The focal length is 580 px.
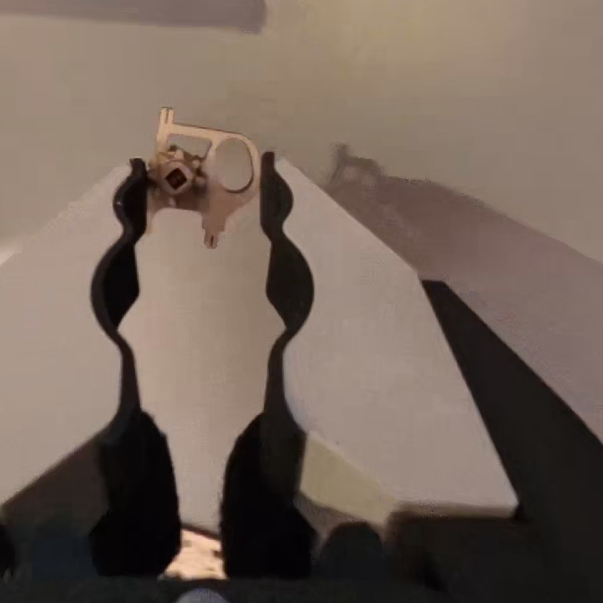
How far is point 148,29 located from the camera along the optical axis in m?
0.203

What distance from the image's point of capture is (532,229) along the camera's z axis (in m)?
0.165

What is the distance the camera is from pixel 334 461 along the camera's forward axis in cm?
7.2

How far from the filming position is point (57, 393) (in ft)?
0.241

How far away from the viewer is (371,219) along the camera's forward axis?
0.608ft

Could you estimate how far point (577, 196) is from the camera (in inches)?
6.19

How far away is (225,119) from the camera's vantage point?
200 mm
